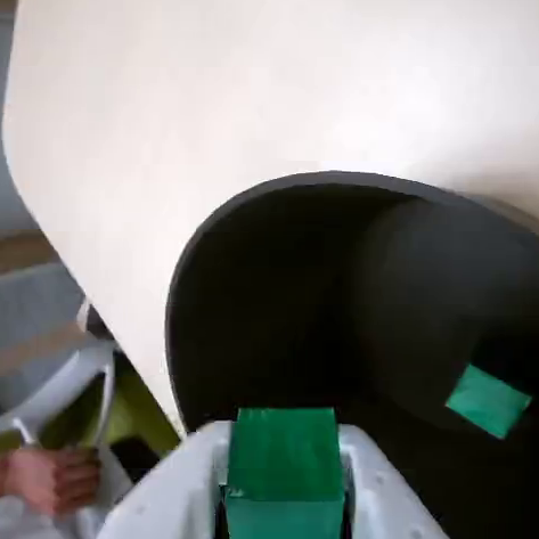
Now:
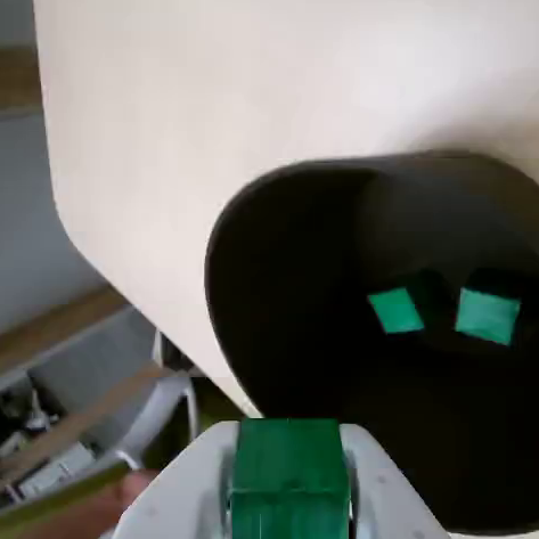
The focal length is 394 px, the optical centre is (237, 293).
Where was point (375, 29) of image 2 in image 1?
[444, 70]
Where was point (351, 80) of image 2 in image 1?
[399, 118]
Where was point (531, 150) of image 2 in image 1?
out of view
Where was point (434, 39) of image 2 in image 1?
[508, 100]
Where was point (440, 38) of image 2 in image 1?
[515, 101]
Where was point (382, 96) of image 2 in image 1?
[429, 145]
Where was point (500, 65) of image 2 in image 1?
out of view
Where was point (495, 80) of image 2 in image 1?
out of view
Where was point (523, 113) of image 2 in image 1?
out of view
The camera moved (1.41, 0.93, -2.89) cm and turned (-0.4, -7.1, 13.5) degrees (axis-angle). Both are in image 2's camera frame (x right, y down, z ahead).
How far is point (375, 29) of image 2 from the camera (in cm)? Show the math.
In image 1: (444, 70)
Lens distortion: small
Corrected for the turn = (444, 70) rotated by (0.4, 7.1, -13.5) degrees = (447, 0)
Disparity in x = 447 − 375 = 72 px
Pixels from centre = 447 − 237 = 210 px
Depth = (focal length × move right − pixels from centre × move ahead) ÷ disparity = (394 × 1.41 − 210 × (-2.89)) ÷ 72 = (555.54 − (-606.9)) ÷ 72 = 1162.44 ÷ 72 = 16.1 cm
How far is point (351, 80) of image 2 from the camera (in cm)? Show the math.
In image 1: (399, 118)
Lens distortion: small
Corrected for the turn = (399, 118) rotated by (0.4, 7.1, -13.5) degrees = (410, 64)
Disparity in x = 410 − 351 = 59 px
Pixels from centre = 410 − 237 = 173 px
Depth = (focal length × move right − pixels from centre × move ahead) ÷ disparity = (394 × 1.41 − 173 × (-2.89)) ÷ 59 = (555.54 − (-499.97)) ÷ 59 = 1055.51 ÷ 59 = 17.9 cm
